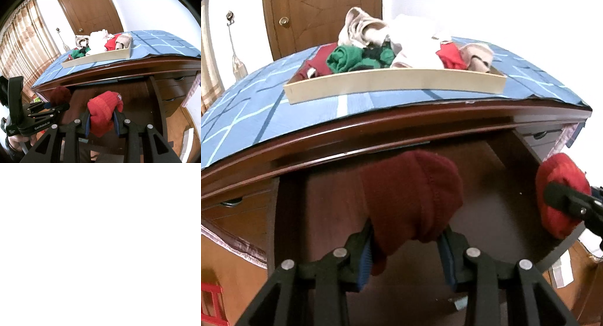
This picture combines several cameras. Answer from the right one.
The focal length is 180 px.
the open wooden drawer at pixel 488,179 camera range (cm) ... 31.7
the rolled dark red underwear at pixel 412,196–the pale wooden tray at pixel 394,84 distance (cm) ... 17.0
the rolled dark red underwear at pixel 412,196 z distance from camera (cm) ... 8.6
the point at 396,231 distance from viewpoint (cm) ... 8.5
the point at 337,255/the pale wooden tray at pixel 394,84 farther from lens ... pale wooden tray at pixel 394,84
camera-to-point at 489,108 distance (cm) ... 20.9
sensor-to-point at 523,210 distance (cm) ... 26.6
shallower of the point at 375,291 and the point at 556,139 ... point at 375,291
